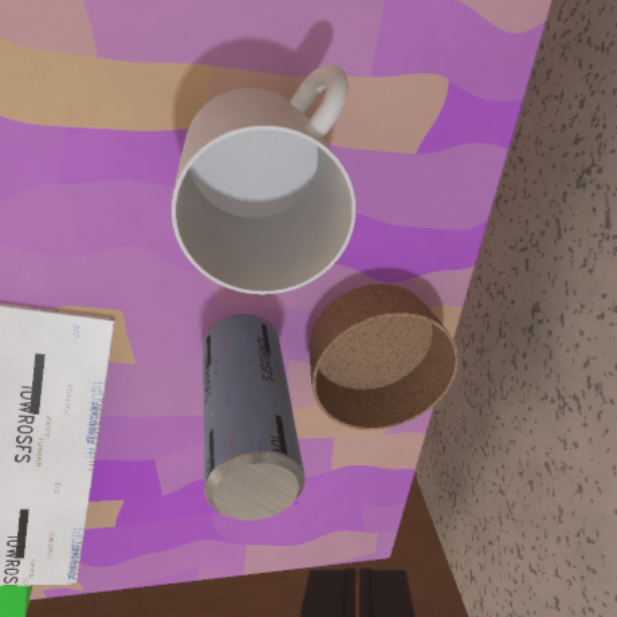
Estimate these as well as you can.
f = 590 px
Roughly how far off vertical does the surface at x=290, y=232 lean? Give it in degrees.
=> 3
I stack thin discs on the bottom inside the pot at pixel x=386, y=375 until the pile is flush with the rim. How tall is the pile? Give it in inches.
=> 1.5
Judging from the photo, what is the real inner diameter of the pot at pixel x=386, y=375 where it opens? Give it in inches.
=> 3.9
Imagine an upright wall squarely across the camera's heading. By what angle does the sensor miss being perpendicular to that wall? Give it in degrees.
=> 35
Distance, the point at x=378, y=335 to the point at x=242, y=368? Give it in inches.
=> 4.6
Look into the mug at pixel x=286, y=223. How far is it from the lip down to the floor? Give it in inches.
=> 3.1
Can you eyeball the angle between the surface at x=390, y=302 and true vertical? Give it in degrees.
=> 6
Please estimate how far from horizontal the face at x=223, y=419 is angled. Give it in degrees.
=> 90
